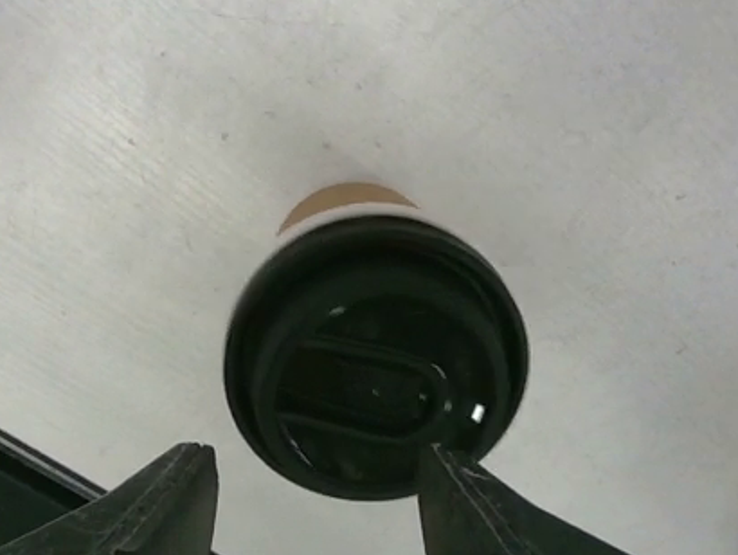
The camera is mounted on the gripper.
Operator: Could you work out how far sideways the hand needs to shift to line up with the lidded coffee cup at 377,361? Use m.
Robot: 0.019 meters right
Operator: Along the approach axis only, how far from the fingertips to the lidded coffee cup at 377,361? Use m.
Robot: 0.034 meters
